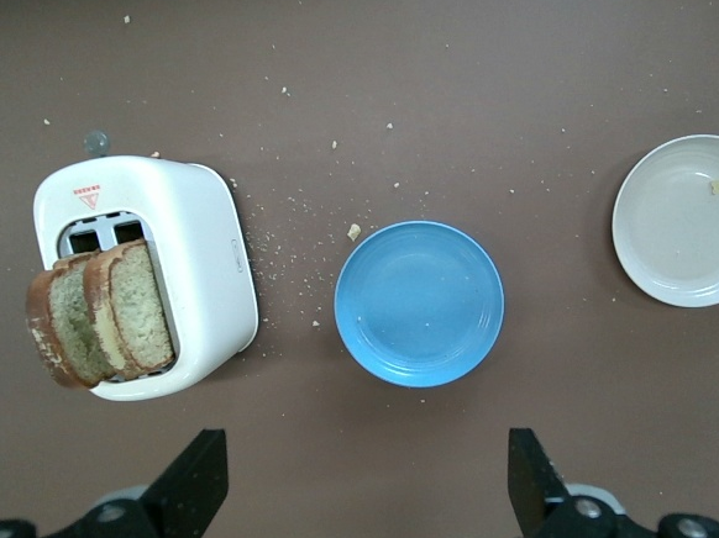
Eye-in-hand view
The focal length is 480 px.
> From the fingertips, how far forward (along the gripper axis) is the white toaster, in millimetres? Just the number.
259
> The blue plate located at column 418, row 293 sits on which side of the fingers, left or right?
right
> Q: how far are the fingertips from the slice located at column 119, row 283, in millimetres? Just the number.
297
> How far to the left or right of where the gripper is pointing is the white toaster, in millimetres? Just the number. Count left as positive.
257
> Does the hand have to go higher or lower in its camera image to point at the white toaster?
up
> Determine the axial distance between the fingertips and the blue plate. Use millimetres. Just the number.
415
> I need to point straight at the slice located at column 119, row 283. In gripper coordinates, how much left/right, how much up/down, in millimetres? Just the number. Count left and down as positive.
(209, -25)
